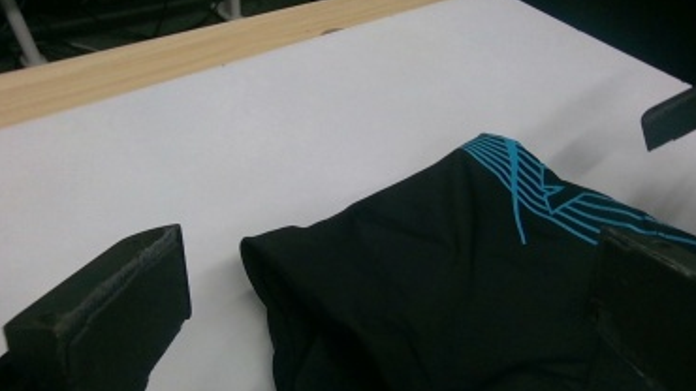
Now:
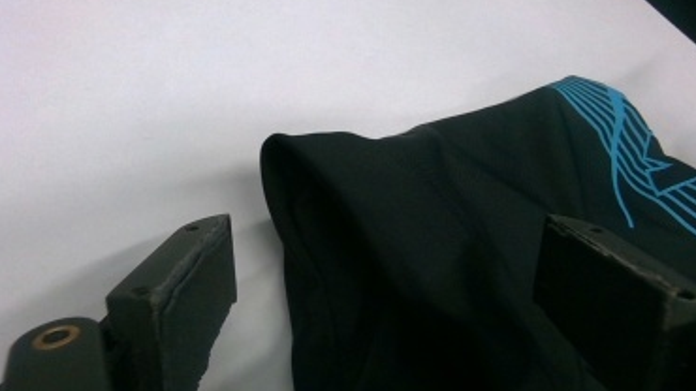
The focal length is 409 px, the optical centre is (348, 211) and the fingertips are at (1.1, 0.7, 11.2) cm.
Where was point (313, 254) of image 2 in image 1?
[279, 305]
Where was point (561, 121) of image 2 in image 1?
[465, 174]
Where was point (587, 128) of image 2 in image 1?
[489, 174]
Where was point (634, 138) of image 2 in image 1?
[530, 173]
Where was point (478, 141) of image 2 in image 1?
[397, 204]
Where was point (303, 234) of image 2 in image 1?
[272, 293]
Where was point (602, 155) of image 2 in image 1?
[504, 191]
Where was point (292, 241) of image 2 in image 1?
[268, 300]
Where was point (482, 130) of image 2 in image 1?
[401, 195]
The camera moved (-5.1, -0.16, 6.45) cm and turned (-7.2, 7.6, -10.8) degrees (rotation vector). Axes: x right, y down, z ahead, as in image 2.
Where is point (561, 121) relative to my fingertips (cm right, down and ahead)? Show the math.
Same point in image 1: (465, 174)
Lens distortion: small
With the camera's turn undone = (465, 174) rotated by (7.2, -7.6, 10.8) degrees = (419, 141)
Parallax in x = 419 - 561 = -142 px
Pixels from centre = 419 - 348 = 71 px
Depth = (focal length · move right - pixels from centre · move ahead) / parallax = (409 · (-5.1) - 71 · 6.45) / (-142) = (-2085.9 - 457.95) / (-142) = -2543.85 / (-142) = 17.9 cm
Right of the camera = (x - centre x) · depth / focal length = (561 - 348) · 17.9 / 409 = 9.3 cm
Down from the camera = (y - centre y) · depth / focal length = (121 - 211) · 17.9 / 409 = -3.9 cm
Offset = (right, down, depth) - fingertips = (9.3, -3.9, 17.9) - (1.1, 0.7, 11.2) = (8.2, -4.6, 6.7) cm
Between the fingers? no
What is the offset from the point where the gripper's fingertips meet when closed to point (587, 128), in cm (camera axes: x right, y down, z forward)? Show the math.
Same point in image 1: (489, 174)
Lens distortion: small
With the camera's turn undone = (489, 174) rotated by (7.2, -7.6, 10.8) degrees = (442, 146)
Parallax in x = 442 - 587 = -145 px
Pixels from centre = 442 - 348 = 94 px
Depth = (focal length · move right - pixels from centre · move ahead) / parallax = (409 · (-5.1) - 94 · 6.45) / (-145) = (-2085.9 - 606.3) / (-145) = -2692.2 / (-145) = 18.6 cm
Right of the camera = (x - centre x) · depth / focal length = (587 - 348) · 18.6 / 409 = 10.9 cm
Down from the camera = (y - centre y) · depth / focal length = (128 - 211) · 18.6 / 409 = -3.8 cm
Offset = (right, down, depth) - fingertips = (10.9, -3.8, 18.6) - (1.1, 0.7, 11.2) = (9.8, -4.5, 7.4) cm
Between the fingers? no
